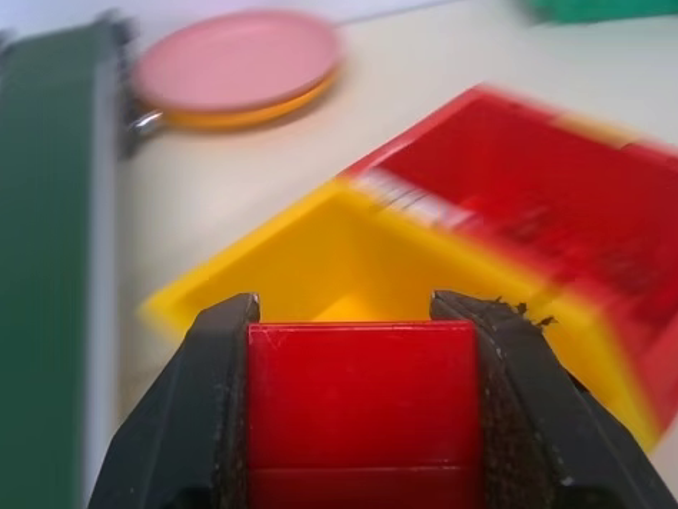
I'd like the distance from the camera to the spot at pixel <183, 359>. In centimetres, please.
7.3 cm.
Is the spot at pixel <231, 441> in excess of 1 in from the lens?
Yes.
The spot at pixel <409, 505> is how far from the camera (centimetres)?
7.5 cm.
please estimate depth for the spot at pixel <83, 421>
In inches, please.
8.1 in.
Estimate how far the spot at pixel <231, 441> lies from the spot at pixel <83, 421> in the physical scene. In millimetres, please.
171 mm.
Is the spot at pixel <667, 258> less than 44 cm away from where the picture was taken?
Yes.
